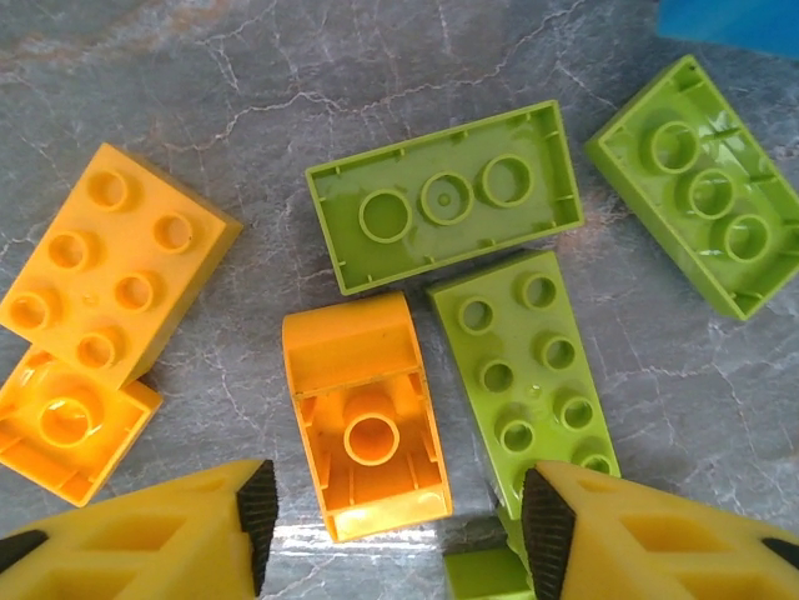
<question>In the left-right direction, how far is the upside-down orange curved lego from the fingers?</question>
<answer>Left by 0.9 centimeters</answer>
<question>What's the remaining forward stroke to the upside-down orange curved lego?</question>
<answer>Approximately 2.6 centimeters</answer>
